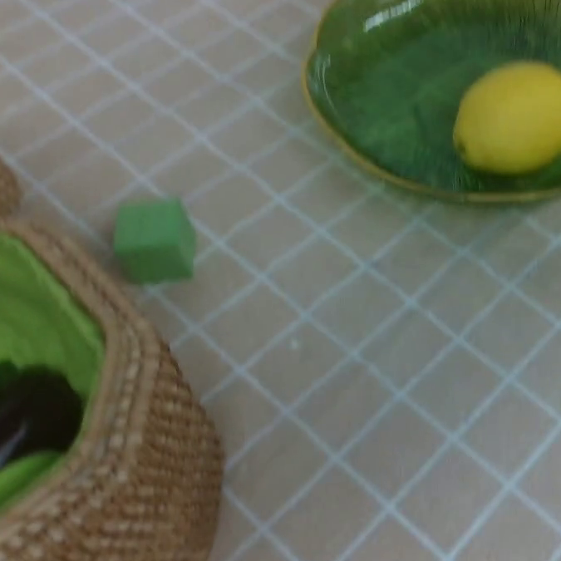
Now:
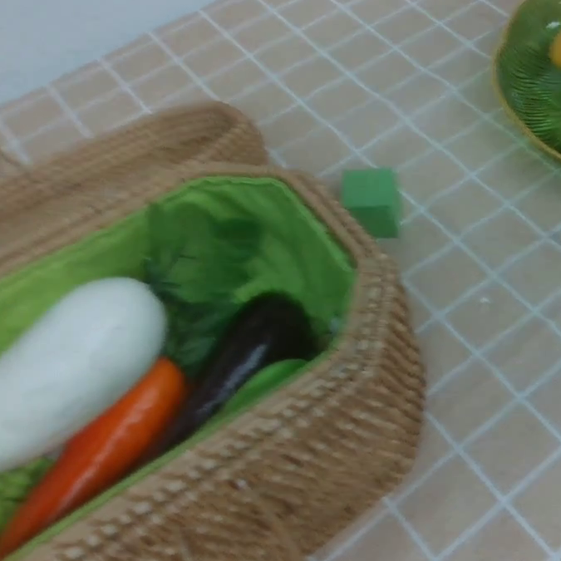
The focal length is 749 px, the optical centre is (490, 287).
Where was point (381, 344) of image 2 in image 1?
[138, 437]
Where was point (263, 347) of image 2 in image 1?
[14, 439]
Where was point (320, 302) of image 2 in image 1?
[84, 373]
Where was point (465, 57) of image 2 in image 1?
[270, 62]
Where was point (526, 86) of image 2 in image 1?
[341, 92]
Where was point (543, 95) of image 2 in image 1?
[361, 103]
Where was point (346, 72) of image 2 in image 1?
[129, 84]
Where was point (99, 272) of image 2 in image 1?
out of view
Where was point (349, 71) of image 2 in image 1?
[133, 83]
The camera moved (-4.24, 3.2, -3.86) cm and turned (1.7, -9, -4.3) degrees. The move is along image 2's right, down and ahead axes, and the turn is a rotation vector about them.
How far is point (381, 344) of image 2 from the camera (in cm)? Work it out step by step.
Match in image 1: (138, 437)
Lens distortion: small
Without the rotation = (138, 437) rotated by (-1.7, 9, 4.3) degrees = (261, 430)
Parallax in x = 261 - 381 = -120 px
Pixels from centre = 261 - 490 = -229 px
Depth = (focal length × move right - pixels from centre × move ahead) / parallax = (749 × (-4.24) - (-229) × (-3.86)) / (-120) = (-3175.76 - 883.94) / (-120) = -4059.7 / (-120) = 33.8 cm
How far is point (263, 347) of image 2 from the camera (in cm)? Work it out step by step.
Match in image 1: (14, 439)
Lens distortion: small
Without the rotation = (14, 439) rotated by (-1.7, 9, 4.3) degrees = (153, 420)
Parallax in x = 153 - 263 = -110 px
Pixels from centre = 153 - 490 = -337 px
Depth = (focal length × move right - pixels from centre × move ahead) / parallax = (749 × (-4.24) - (-337) × (-3.86)) / (-110) = (-3175.76 - 1300.82) / (-110) = -4476.58 / (-110) = 40.7 cm
